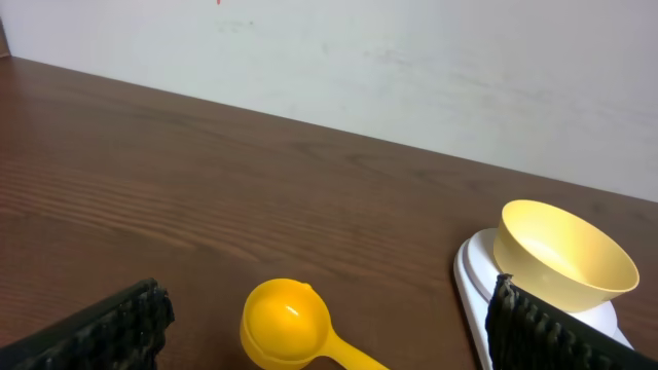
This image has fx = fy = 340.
Give the vertical distance between the gripper's pointing direction and the bright yellow scoop at (289, 335) in the hand-mounted camera view. [inches]
Answer: 5.1 inches down
In order to align with the bright yellow scoop at (289, 335), should the arm translate left or right?
Answer: Left
In the direction the gripper is pointing, how far off is the white scale at (476, 268)? [inches]
Answer: Around 7.3 inches
